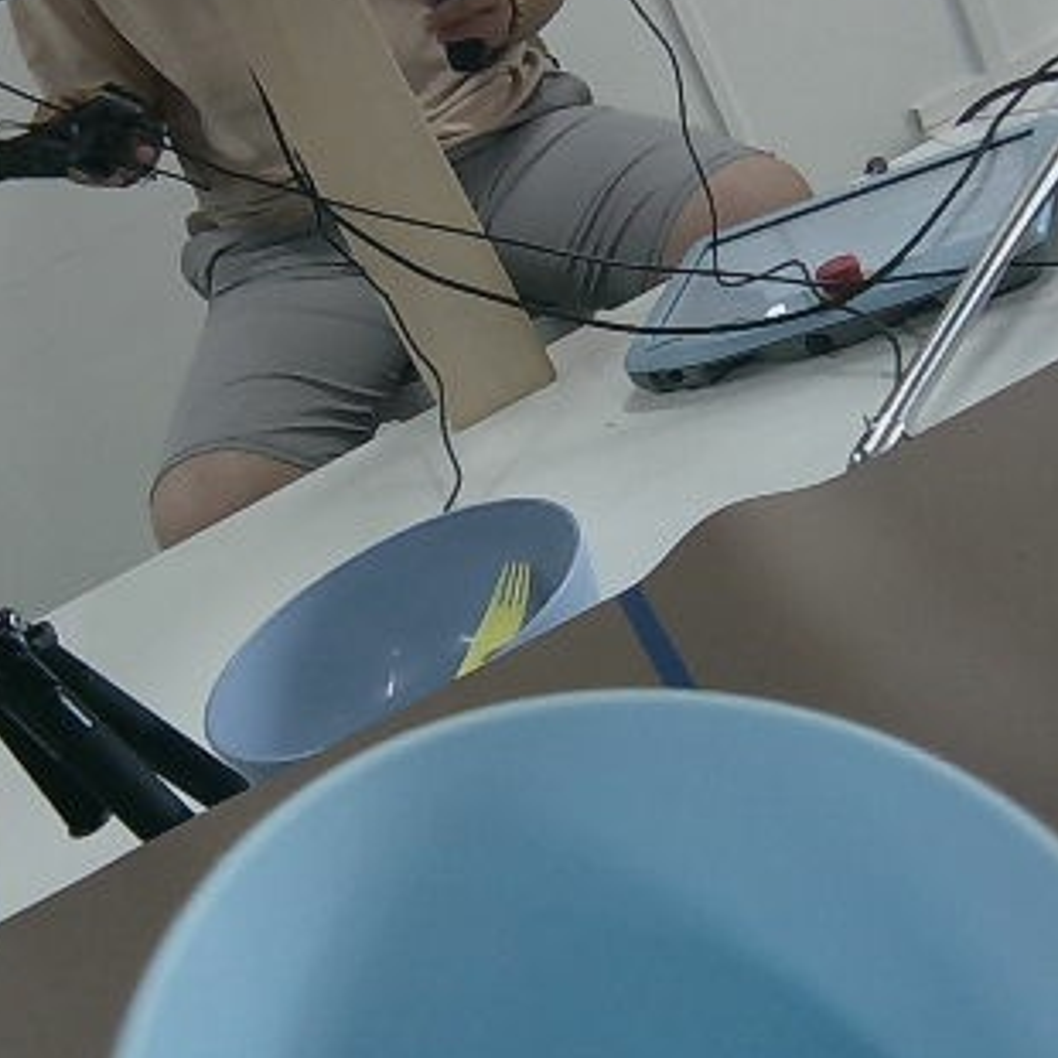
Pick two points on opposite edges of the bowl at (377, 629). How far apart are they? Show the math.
Real span ~ 19.6 cm
Edges: (204, 728), (575, 524)
Span in pixels = sqrt((575 - 204)**2 + (728 - 524)**2) = 423 px
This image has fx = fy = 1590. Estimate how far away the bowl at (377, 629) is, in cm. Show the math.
Distance from the camera = focal length * real span / span in pixels = 1590 * 19.6 / 423 = 73.7 cm
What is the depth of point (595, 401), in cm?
113.7
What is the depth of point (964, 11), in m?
2.525
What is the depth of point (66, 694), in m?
0.678
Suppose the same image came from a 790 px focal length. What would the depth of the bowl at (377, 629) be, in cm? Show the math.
Distance from the camera = focal length * real span / span in pixels = 790 * 19.6 / 423 = 36.6 cm
